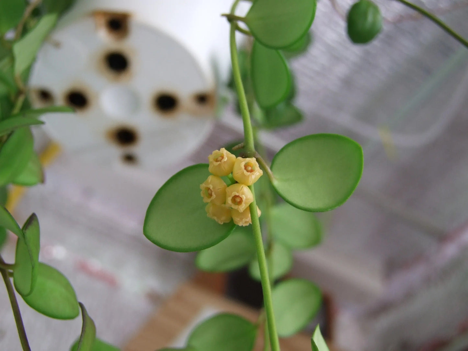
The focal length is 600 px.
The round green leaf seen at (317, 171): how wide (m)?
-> 0.018 m
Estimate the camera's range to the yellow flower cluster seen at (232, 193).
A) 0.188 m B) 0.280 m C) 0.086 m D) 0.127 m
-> D
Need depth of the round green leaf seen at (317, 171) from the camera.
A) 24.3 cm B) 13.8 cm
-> B
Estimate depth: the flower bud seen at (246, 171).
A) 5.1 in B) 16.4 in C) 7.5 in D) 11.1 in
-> A
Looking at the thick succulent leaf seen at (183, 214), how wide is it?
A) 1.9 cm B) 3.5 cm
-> A
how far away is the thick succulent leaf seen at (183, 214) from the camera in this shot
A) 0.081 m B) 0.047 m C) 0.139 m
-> C
